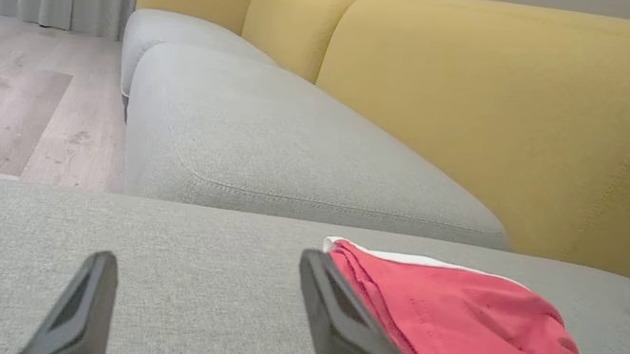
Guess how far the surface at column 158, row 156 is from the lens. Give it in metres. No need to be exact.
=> 0.66 m
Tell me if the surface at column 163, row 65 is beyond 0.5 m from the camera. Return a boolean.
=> true
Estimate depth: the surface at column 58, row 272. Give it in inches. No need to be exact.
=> 9 in
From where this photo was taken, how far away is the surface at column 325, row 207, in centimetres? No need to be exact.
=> 63 cm
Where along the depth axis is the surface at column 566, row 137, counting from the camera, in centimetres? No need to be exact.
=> 82 cm
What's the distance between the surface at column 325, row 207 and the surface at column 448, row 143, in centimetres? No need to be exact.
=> 49 cm
